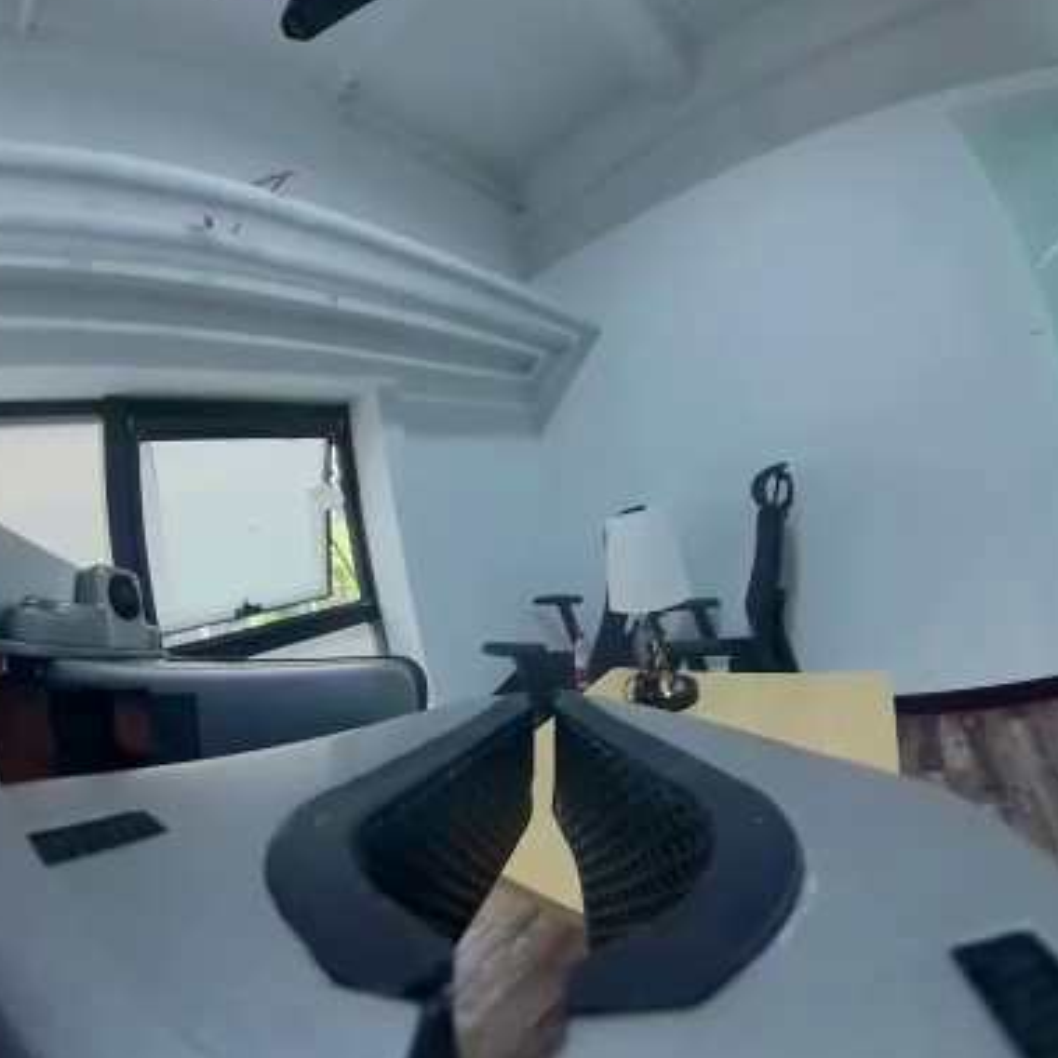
Question: please estimate depth for the white shade at column 646, row 579
Answer: 73.8 centimeters

Question: For the white shade at column 646, row 579, is its width over 30 centimeters? True or false?
Answer: false

